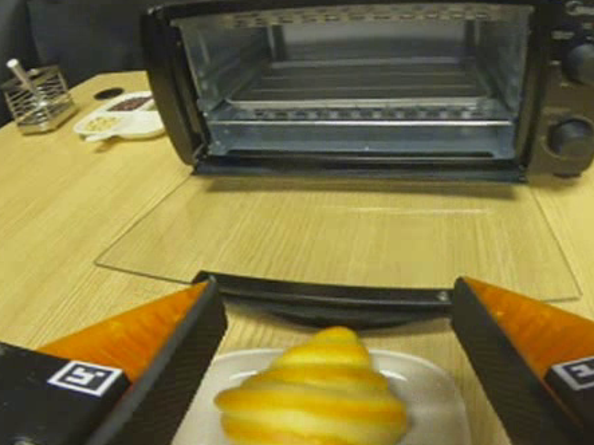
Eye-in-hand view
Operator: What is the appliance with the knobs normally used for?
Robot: It is normally used for toasting, baking or heating food.
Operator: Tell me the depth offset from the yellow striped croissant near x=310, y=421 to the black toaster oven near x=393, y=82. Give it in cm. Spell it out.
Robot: twenty-four centimetres
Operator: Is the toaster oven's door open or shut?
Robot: The toaster oven's door is open.
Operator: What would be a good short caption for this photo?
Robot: Gripper over a croissant near a toaster oven
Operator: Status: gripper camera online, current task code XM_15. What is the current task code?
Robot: The current task code is XM_15.
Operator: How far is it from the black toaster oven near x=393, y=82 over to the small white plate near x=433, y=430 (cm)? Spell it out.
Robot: thirty-five centimetres
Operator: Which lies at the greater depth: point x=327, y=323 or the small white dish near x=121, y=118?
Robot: the small white dish near x=121, y=118
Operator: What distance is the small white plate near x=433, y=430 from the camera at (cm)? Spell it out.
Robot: eighteen centimetres
